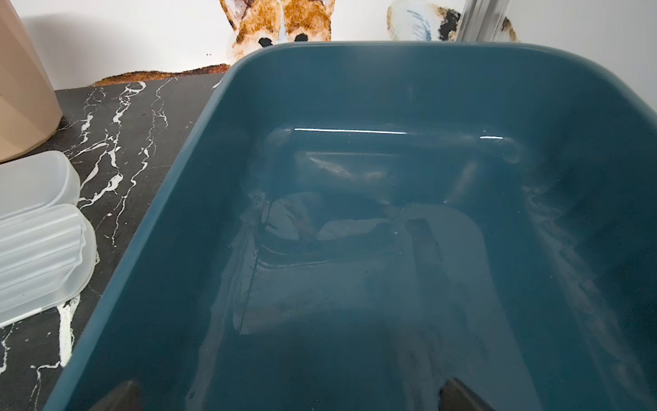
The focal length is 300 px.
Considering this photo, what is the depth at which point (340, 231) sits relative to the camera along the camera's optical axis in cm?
21.0

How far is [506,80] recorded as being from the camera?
9.15 inches

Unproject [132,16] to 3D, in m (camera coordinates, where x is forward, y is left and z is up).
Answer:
(0.365, 0.248, 0.222)

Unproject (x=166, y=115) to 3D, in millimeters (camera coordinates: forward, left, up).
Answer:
(318, 179, 92)

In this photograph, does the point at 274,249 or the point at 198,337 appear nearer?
the point at 198,337

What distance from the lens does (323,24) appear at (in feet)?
1.362

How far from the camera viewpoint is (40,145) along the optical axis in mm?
277

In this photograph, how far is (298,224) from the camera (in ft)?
0.690

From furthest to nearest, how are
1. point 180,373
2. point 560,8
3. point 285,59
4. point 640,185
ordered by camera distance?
1. point 560,8
2. point 285,59
3. point 640,185
4. point 180,373

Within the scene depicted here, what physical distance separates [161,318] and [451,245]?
0.175 meters

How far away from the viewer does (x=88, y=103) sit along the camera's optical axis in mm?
330

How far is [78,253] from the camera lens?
0.185 meters

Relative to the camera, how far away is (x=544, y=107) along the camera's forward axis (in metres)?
0.232

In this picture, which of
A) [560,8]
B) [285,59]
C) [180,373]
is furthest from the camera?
[560,8]

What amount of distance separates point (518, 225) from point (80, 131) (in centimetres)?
40.2

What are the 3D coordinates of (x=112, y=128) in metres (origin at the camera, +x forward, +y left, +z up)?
(0.298, 0.229, 0.075)

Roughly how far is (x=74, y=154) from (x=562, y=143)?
0.403m

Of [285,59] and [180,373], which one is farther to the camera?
[285,59]

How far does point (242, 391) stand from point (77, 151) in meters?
0.277

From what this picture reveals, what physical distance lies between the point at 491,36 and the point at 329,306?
42.2cm

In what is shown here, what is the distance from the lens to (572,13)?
1.114 feet

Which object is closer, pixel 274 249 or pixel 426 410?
pixel 426 410

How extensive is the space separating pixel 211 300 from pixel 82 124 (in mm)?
278
